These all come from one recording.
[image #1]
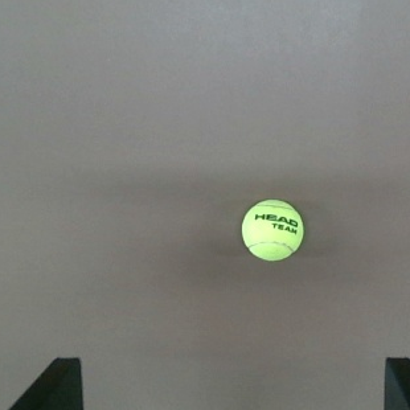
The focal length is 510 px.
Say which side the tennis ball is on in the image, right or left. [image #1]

right

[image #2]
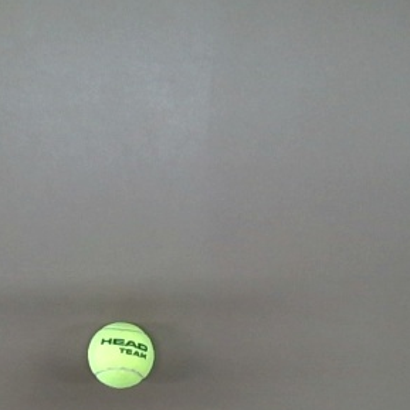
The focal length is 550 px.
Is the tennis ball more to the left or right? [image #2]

left

